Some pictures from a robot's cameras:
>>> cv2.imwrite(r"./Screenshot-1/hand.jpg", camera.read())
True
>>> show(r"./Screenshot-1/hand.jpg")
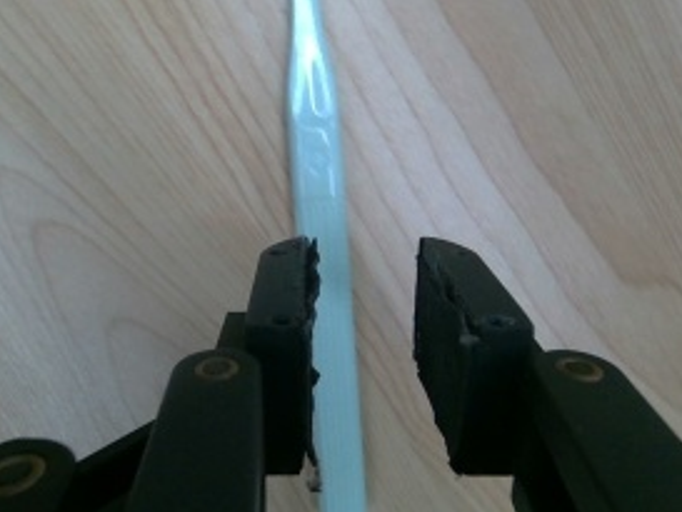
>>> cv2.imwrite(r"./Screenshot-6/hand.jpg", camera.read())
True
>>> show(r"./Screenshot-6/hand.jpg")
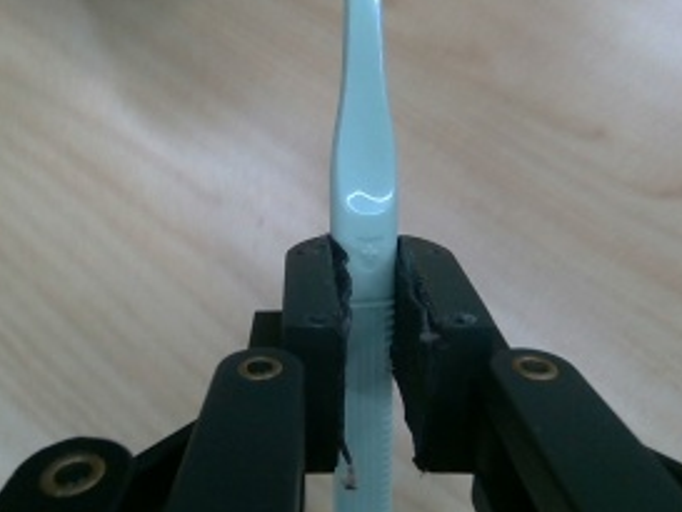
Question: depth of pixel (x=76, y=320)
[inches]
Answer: 6.4

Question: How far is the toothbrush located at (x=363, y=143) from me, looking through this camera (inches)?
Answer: 3.7

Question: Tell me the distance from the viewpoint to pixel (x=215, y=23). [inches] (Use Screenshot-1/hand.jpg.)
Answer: 5.0

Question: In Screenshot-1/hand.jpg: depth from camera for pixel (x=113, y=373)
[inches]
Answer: 5.3

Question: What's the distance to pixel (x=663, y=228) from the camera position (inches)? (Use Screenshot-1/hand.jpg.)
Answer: 5.8

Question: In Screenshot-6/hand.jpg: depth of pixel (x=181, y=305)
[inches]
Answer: 6.5

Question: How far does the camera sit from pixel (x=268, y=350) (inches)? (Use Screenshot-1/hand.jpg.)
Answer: 2.9

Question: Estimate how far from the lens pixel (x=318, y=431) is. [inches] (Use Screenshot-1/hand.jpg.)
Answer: 5.5

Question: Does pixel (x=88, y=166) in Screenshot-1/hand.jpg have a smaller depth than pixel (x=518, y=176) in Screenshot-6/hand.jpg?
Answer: yes

